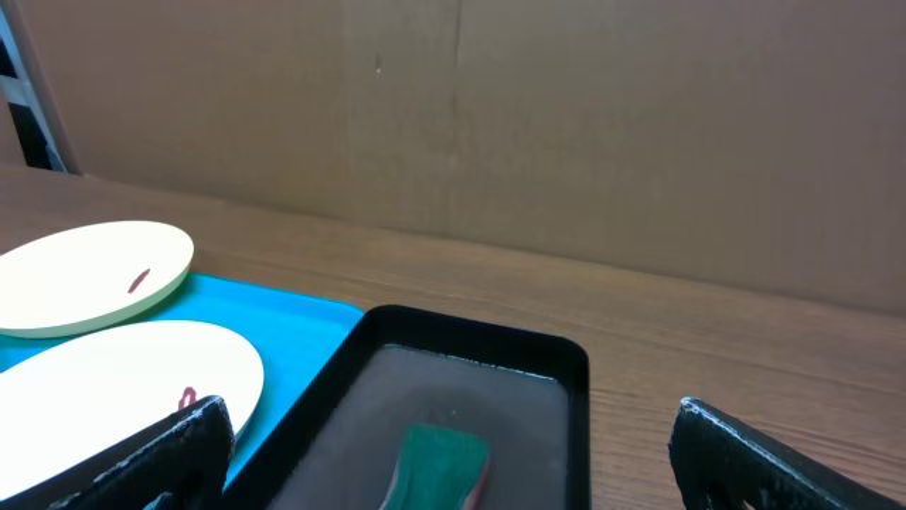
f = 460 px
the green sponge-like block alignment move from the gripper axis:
0 inches to the left, 6 inches down
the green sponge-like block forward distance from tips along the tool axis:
5 inches
